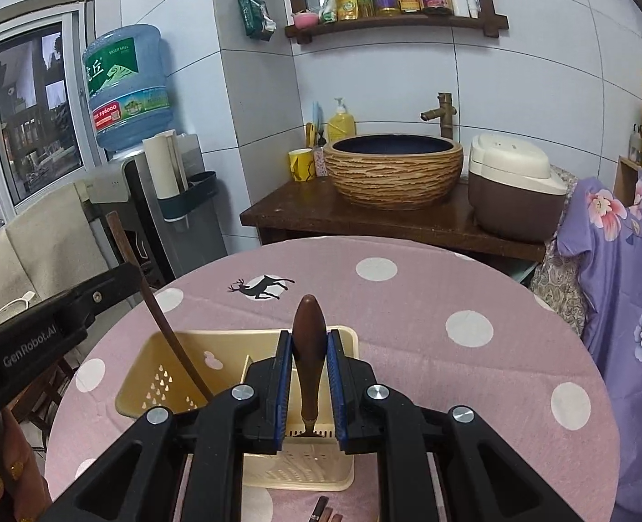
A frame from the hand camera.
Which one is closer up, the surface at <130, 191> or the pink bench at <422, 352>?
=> pink bench at <422, 352>
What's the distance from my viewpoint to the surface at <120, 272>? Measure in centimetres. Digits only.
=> 11.9
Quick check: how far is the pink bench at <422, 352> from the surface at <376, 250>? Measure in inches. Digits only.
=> 9.7
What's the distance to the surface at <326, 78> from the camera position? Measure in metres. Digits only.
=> 0.871
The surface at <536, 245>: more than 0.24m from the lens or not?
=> yes
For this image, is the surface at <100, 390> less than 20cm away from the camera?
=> no
